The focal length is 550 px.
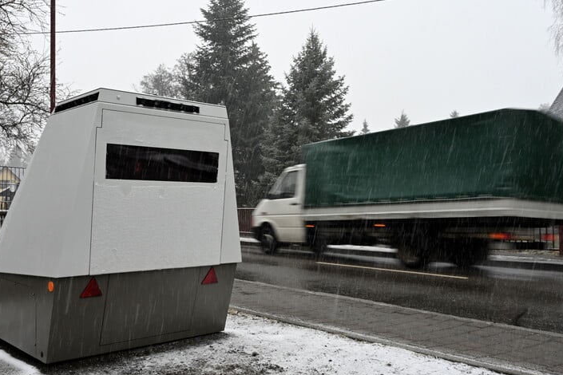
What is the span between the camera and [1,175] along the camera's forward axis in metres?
8.69

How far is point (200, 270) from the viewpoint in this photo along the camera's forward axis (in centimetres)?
516

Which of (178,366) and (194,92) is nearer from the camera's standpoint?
(178,366)

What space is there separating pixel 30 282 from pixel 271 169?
97.0 ft

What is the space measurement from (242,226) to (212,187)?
20.2 metres

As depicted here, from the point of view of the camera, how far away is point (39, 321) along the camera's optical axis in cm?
445

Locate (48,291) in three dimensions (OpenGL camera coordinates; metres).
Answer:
(-1.86, -0.83, -4.30)

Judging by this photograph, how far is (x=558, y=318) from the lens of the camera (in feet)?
24.7

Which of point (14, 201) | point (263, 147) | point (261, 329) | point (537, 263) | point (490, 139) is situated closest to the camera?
point (14, 201)

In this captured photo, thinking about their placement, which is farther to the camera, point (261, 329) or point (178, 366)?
point (261, 329)

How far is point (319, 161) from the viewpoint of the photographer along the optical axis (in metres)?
14.8

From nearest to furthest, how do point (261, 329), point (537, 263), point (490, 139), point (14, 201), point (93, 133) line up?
point (93, 133) < point (14, 201) < point (261, 329) < point (490, 139) < point (537, 263)

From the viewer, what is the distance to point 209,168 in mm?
5153

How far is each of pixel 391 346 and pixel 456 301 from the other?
12.3 feet

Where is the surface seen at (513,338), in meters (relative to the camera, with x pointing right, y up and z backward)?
(2.51, -1.64, -6.19)

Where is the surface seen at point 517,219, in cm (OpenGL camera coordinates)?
(477, -63, -1149)

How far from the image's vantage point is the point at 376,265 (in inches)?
540

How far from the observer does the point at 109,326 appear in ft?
15.4

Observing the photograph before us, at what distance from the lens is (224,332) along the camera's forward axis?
5831 mm

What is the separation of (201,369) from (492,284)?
7654 mm

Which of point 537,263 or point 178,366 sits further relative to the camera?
point 537,263

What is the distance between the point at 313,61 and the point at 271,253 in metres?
20.4

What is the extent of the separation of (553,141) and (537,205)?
146 centimetres
